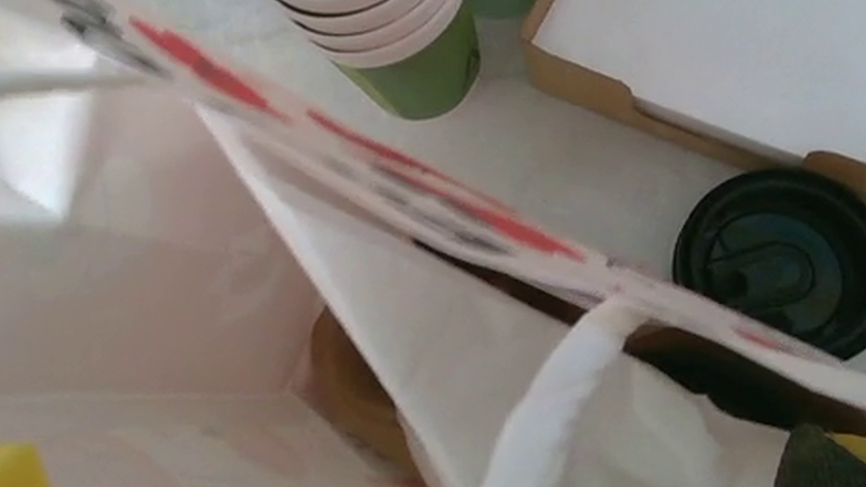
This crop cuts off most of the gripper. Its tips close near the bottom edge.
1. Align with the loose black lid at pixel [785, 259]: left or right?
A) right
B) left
A)
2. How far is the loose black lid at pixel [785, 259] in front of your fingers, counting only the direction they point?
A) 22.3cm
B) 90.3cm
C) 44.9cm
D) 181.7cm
A)
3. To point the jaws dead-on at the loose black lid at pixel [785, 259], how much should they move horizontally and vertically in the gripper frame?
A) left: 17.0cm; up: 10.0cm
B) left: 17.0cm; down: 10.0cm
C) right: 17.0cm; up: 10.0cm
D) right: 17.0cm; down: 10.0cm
D)
